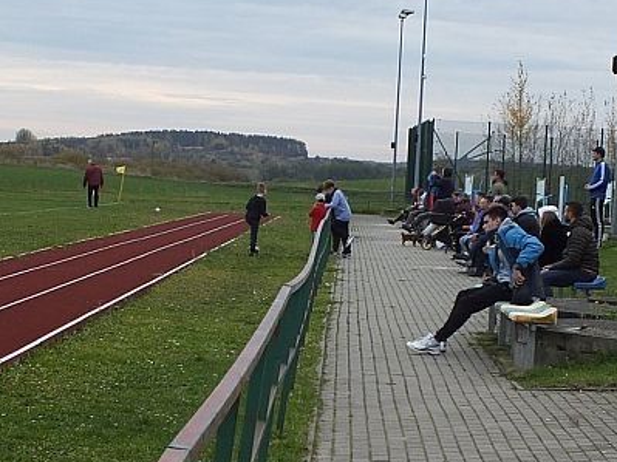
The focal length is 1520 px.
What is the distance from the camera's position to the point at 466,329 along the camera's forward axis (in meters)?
17.3

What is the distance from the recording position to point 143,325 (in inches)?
661

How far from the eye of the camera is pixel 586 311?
15.4m

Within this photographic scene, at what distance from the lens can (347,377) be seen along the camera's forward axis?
43.1 ft

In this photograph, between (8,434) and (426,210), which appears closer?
(8,434)

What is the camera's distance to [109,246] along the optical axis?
32.0 meters

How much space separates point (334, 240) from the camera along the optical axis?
33528 mm

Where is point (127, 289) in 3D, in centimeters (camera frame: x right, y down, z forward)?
(-258, 84, 2164)

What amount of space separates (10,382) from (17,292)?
8.27 m

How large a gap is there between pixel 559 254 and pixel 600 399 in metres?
6.73

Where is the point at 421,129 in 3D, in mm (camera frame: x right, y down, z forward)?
(4184, -3782, 56277)

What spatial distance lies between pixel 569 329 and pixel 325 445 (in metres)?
4.37

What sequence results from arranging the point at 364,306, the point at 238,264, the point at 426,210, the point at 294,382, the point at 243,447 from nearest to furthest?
the point at 243,447
the point at 294,382
the point at 364,306
the point at 238,264
the point at 426,210

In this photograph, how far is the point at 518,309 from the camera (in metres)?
13.7

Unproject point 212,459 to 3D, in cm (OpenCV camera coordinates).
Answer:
(-31, 75, 497)

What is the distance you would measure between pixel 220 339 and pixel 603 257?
1220 cm

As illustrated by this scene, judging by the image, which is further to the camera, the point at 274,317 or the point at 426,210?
the point at 426,210

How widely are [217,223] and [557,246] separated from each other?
97.8 ft

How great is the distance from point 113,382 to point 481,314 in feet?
25.8

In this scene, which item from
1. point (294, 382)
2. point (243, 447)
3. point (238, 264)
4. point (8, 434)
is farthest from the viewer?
point (238, 264)

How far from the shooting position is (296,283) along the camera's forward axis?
922 cm

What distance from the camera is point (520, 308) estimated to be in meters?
13.8

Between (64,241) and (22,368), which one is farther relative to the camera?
(64,241)
